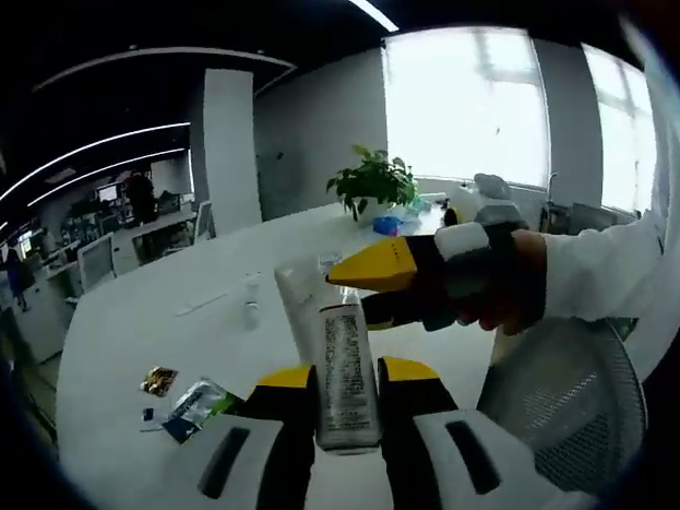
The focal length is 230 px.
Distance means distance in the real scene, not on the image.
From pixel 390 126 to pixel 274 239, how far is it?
2118 millimetres

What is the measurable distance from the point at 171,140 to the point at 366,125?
4.796 metres

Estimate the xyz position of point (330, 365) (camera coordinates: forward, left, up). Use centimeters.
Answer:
(9.7, 0.5, -5.0)

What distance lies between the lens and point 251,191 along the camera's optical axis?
2935mm

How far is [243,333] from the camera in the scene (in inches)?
15.39

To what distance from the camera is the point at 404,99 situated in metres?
2.086

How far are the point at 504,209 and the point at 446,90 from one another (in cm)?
251.9

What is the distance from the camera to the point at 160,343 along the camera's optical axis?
34.3 centimetres

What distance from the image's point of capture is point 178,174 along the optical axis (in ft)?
14.382

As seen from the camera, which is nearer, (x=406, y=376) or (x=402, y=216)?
(x=406, y=376)

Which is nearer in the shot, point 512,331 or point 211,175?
point 512,331

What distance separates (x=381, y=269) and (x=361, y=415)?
2.88 inches

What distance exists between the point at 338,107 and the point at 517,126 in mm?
2153

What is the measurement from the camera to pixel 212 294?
1.744 ft

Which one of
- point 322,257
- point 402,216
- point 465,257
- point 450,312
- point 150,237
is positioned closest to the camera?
point 465,257

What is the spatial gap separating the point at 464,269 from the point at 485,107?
8.168 feet

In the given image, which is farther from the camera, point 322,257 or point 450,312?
point 322,257

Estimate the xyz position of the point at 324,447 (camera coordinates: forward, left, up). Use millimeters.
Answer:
(69, 7, -77)

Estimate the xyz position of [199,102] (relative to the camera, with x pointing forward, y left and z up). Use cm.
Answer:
(210.7, 187.4, 199.7)

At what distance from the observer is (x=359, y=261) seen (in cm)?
12.5

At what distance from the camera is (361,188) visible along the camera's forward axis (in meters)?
0.969

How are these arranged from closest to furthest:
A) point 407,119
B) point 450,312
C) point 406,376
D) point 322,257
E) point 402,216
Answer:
point 406,376, point 450,312, point 322,257, point 402,216, point 407,119

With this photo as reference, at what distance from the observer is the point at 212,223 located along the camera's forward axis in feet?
8.570
